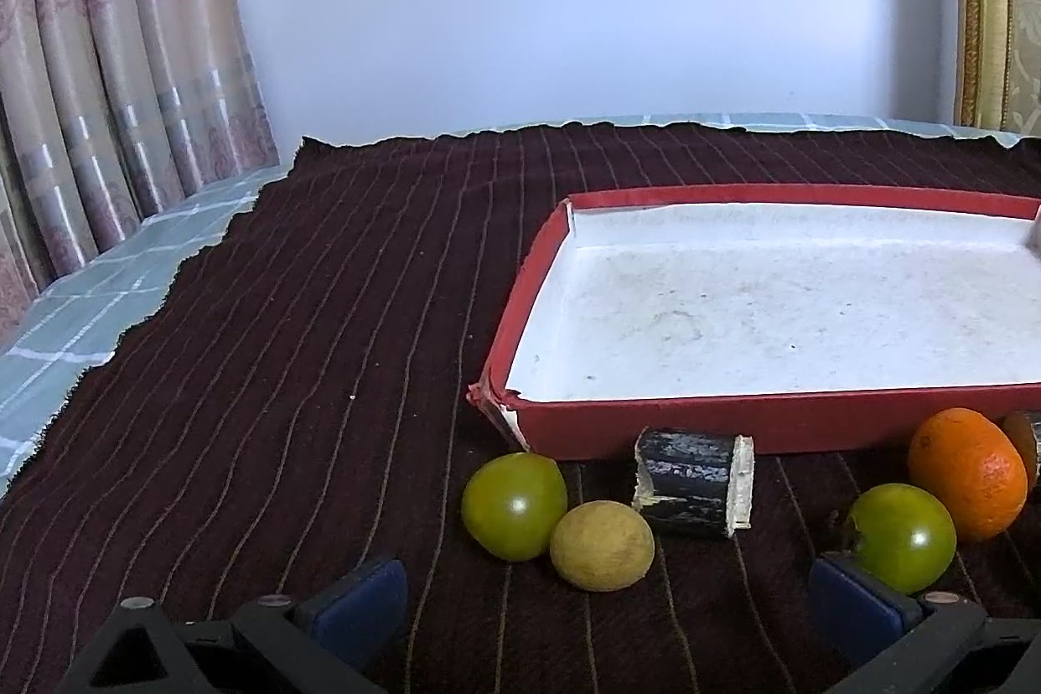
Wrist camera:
Q1. Which vertical edge of the frame is the closest one to the dark cloth at pixel (282, 428), left or right?
A1. Left.

Q2. To look directly at the dark cloth at pixel (282, 428), should a person sharing the camera's viewpoint turn right or left?
A2. Left.

